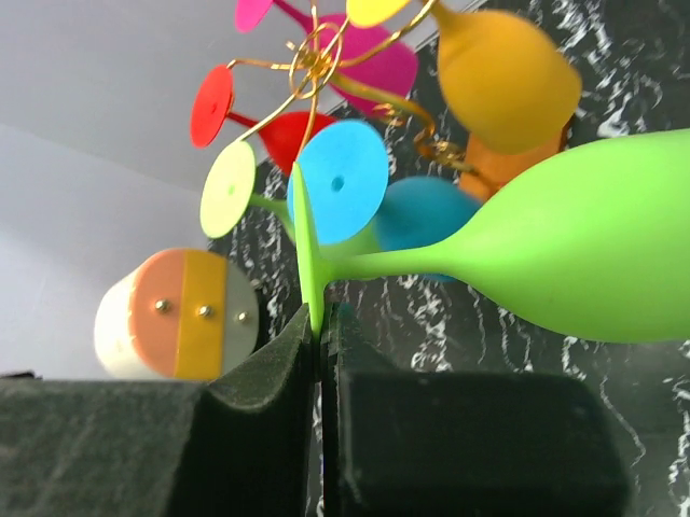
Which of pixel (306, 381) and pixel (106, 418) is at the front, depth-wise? pixel (106, 418)
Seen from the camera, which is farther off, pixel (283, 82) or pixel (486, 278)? pixel (283, 82)
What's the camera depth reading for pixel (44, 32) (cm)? 66.8 centimetres
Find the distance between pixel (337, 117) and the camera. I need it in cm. 80.8 centimetres
